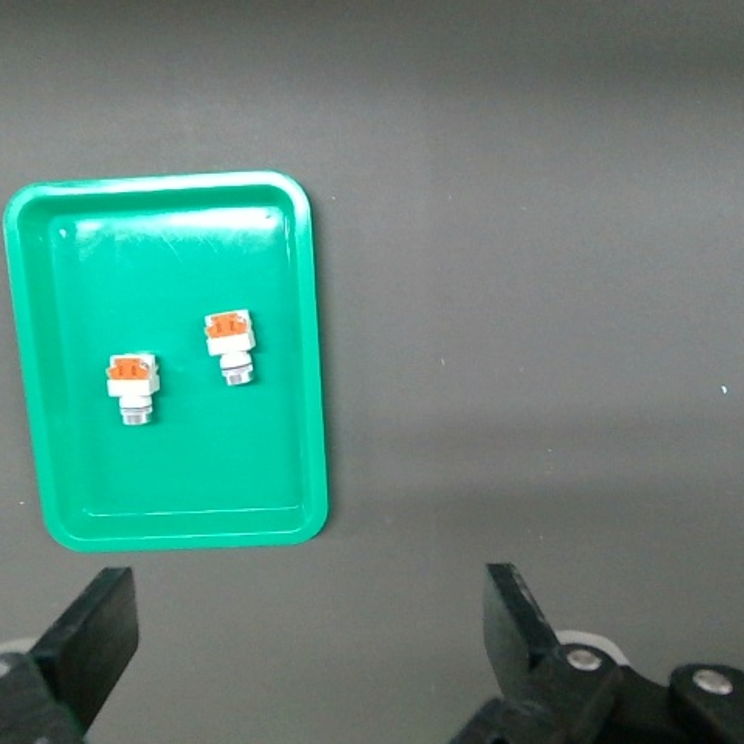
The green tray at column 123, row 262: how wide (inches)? 10.4 inches
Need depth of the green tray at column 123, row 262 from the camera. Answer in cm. 54.3 centimetres
